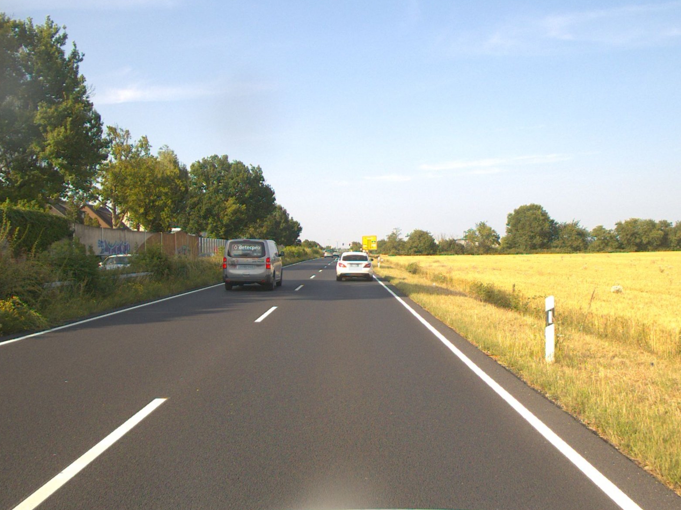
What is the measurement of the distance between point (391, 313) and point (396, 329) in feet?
11.3

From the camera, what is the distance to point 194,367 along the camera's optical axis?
9242 millimetres

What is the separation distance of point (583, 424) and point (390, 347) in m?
4.94

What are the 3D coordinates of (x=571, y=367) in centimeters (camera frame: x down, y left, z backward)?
(143, -306, -923)

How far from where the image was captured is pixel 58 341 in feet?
38.0

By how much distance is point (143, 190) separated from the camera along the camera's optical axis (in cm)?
7278

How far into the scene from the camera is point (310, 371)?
8837mm

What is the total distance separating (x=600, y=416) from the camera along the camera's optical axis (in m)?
6.36

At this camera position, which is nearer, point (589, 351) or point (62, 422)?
point (62, 422)

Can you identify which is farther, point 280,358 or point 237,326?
point 237,326

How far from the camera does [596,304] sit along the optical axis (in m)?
22.1

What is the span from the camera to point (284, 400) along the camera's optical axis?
7.20m

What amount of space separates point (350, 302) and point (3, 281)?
9.73 meters

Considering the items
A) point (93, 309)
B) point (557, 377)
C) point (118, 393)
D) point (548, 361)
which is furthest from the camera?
point (93, 309)

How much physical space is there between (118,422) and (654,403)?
5.34 meters

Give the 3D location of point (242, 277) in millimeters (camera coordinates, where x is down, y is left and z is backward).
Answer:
(772, 3459, -24973)

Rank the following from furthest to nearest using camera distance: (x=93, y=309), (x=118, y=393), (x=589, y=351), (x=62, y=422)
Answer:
(x=93, y=309), (x=589, y=351), (x=118, y=393), (x=62, y=422)

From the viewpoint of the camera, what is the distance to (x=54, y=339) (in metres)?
12.0

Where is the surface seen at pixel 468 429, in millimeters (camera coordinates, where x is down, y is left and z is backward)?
(1437, -1100, -6007)

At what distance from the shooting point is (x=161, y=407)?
6.83m

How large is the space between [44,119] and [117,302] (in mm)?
30694

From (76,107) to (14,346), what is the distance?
3905cm

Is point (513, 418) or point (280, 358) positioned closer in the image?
point (513, 418)
